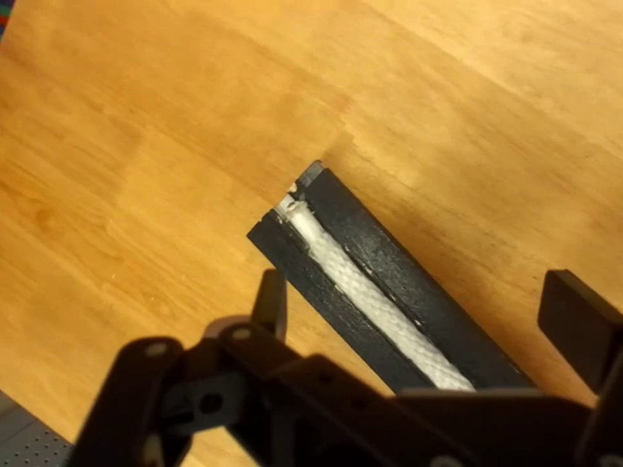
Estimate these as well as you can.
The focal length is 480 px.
Prompt: Camera-to-bar seen at (426, 307) range? [mm] Answer in a sentence.
Response: The bar seen at (426, 307) appears at a camera distance of 287 mm.

Prompt: Say the depth of pixel (186, 113). [mm] Answer in a sentence.
Response: The distance from the camera to pixel (186, 113) is 367 mm.

Prompt: which one is more distant pixel (405, 375) or pixel (225, 44)
Answer in a sentence.
Response: From the camera's viewpoint, the farther of pixel (405, 375) and pixel (225, 44) is pixel (225, 44).

Prompt: How far do you reckon the bar seen at (426, 307) is from pixel (405, 375)? [mm] Answer in a sentence.
Response: The distance separating the bar seen at (426, 307) and pixel (405, 375) is roughly 47 mm.

Prompt: From where this photo was taken, how far away is pixel (480, 179)? [mm] Answer in a sentence.
Response: Along the camera's viewing axis, pixel (480, 179) is 318 mm out.

